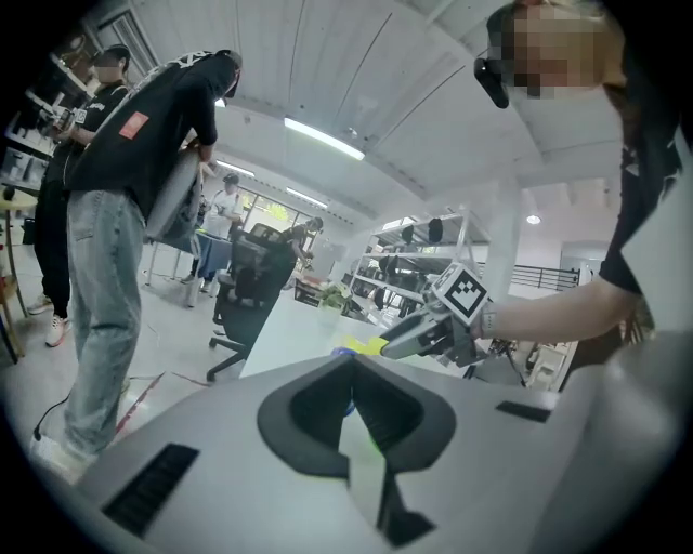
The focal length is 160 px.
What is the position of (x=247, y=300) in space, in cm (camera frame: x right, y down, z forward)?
(-81.9, 19.6, 118.9)

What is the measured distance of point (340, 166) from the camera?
2.859m

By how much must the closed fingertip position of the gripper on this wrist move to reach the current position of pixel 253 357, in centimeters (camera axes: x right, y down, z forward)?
(-16.2, 7.9, 11.7)

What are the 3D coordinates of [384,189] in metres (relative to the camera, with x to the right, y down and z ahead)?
(0.753, -1.814, 3.167)

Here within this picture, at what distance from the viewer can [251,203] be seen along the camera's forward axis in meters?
4.298

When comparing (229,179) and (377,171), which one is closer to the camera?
(229,179)

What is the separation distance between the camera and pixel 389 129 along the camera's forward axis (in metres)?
1.687

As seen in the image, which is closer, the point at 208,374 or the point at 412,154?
the point at 208,374

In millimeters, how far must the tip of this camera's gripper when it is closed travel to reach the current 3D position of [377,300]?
1917

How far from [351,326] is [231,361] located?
96.6 centimetres

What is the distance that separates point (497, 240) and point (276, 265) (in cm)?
211.7

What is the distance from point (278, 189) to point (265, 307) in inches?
181.24

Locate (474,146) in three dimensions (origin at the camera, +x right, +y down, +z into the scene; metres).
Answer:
(1.513, -1.563, 1.364)

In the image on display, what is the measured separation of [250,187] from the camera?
4.234 metres

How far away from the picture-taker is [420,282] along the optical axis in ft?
5.581

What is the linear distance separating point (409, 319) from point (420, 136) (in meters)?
2.432

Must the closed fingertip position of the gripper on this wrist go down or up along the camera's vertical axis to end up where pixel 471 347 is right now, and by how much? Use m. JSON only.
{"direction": "down", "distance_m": 0.063}

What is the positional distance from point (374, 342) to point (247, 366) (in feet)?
0.680

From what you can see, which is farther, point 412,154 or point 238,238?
point 412,154

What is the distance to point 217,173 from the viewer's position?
12.234 ft

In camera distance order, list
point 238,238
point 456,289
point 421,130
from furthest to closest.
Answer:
point 421,130 > point 238,238 > point 456,289

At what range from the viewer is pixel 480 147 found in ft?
4.381

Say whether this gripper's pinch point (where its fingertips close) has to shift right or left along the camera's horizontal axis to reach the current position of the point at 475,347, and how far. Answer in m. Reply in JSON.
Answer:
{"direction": "right", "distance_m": 0.205}

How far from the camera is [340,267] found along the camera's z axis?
5.156 metres

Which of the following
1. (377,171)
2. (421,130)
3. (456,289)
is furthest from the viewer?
(377,171)

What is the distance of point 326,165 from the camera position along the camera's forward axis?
2.954 m

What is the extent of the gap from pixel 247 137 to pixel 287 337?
4200 mm
